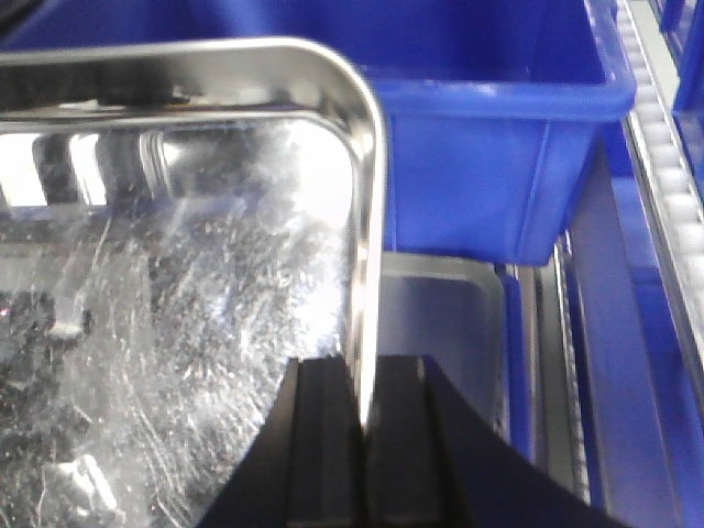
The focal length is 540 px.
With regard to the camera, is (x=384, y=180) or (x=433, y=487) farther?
(x=384, y=180)

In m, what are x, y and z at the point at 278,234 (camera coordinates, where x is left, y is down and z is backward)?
(0.025, -0.003, -0.183)

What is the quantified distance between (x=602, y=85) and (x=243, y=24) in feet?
1.363

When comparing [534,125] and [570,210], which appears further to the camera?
[570,210]

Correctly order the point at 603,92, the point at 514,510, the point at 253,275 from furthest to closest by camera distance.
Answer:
the point at 603,92 → the point at 253,275 → the point at 514,510

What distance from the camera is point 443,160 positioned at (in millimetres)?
365

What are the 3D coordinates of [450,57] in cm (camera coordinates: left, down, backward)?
(-12.0, -22.7, -66.5)

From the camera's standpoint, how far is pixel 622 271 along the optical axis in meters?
0.354

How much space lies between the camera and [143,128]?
213 millimetres

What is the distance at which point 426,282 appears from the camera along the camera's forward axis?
412 mm

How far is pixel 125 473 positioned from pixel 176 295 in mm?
58

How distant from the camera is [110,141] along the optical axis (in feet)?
0.707

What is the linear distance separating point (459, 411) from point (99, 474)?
0.429 feet

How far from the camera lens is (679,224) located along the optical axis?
441mm

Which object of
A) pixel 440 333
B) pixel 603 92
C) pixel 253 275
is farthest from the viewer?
pixel 440 333

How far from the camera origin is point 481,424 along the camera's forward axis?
9.0 centimetres

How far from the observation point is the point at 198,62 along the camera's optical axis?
0.650ft

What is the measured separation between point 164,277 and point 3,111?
9.9 cm

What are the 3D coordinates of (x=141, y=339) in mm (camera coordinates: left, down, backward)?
(72, 33, -188)

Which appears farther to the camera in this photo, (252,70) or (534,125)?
(534,125)

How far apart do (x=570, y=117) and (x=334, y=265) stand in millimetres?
202

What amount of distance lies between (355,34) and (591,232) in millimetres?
389

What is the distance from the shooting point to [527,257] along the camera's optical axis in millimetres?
452
